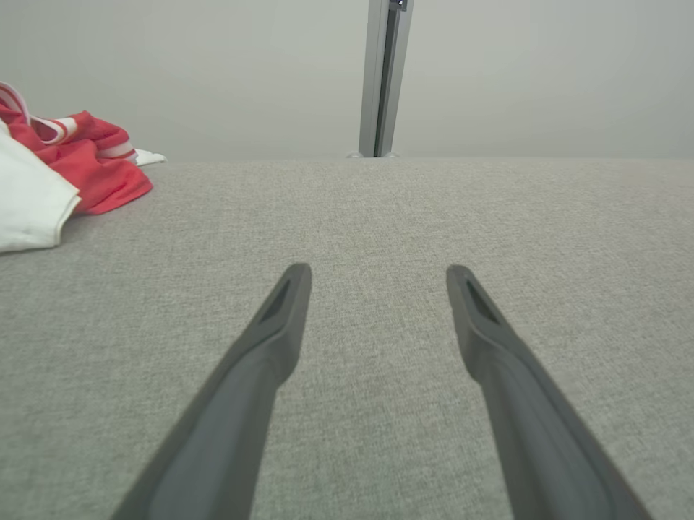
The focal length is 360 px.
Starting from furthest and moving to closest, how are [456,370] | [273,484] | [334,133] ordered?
1. [334,133]
2. [456,370]
3. [273,484]

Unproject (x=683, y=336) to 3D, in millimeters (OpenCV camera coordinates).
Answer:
(184, 43, 170)

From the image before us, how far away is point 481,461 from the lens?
0.128 meters

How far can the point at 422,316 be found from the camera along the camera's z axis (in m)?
0.179

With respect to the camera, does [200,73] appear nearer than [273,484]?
No

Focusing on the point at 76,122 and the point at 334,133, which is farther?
the point at 334,133

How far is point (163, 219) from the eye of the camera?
0.247m

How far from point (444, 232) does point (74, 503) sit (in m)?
0.217

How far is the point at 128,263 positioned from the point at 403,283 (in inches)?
6.03

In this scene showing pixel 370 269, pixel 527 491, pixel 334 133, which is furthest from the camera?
pixel 334 133

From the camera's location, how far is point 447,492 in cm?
12.2

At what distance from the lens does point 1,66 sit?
49.4 cm

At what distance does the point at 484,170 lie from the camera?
1.074 feet

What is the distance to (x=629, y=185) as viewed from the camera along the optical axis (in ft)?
1.046

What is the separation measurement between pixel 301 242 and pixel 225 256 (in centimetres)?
4.4

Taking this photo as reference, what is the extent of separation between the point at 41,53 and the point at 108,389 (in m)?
0.569

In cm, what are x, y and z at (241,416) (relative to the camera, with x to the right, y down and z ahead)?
(-1.9, 2.8, 6.7)

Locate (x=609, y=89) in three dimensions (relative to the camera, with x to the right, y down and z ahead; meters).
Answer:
(0.499, -0.326, 0.599)

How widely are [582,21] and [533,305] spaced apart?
0.614 metres

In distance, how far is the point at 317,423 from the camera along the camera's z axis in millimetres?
140

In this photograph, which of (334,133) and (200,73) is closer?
(200,73)

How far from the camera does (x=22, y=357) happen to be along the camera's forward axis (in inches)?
6.42

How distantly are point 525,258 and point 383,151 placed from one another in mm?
486
